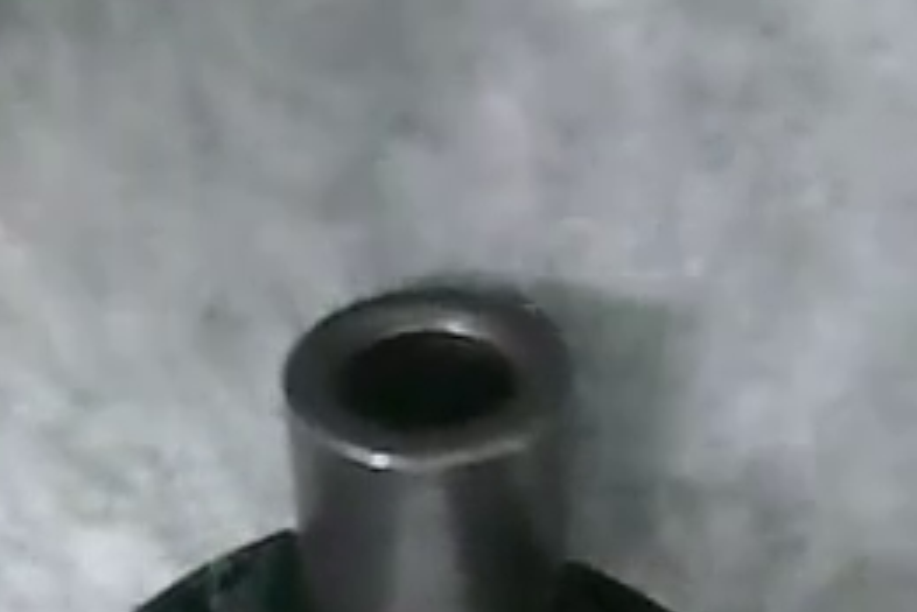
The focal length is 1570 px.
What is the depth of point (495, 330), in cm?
10.7
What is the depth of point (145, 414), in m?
0.119
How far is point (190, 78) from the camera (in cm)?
10.4
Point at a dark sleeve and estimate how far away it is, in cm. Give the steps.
Position in the image: (428, 508)
Endpoints: (299, 550), (568, 550)
Size in pixels = 568 - 299 = 269 px
Actual size ≈ 1.8 cm
Distance = focal length · actual size / size in pixels = 1570 · 1.8 / 269 = 10.5 cm
